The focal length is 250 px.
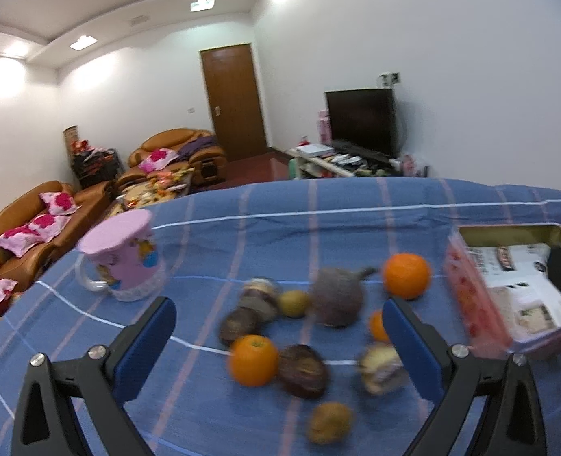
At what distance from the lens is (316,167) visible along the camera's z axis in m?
2.021

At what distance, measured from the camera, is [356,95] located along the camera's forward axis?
4.891 ft

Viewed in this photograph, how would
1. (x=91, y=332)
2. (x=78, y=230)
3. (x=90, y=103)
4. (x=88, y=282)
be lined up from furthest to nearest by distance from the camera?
(x=90, y=103) > (x=78, y=230) > (x=88, y=282) > (x=91, y=332)

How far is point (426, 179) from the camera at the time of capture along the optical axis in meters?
0.282

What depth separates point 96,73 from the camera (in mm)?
2696

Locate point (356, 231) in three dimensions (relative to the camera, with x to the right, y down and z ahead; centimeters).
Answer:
(8.6, 0.4, 27.3)

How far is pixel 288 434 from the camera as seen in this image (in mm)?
117

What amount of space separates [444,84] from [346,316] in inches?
55.45

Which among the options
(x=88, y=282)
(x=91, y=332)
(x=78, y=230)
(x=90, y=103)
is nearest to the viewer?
(x=91, y=332)

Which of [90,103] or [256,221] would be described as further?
[90,103]

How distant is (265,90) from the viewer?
3.751m

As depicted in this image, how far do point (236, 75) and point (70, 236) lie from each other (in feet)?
11.476

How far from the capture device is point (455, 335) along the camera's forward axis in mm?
154

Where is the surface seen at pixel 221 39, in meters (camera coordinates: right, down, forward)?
(-0.989, -3.189, 3.236)

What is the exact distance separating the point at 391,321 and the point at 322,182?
240 mm

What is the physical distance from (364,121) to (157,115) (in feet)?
11.099

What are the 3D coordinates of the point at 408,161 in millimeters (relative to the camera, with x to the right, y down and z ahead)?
(758, -390, 1296)

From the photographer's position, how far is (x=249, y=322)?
18.3cm

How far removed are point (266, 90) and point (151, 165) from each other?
223.2 cm

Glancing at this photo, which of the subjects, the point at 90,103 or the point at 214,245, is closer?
the point at 214,245

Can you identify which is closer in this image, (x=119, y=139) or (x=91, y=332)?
(x=91, y=332)

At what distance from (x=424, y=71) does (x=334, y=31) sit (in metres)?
1.033

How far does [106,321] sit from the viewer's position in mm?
217
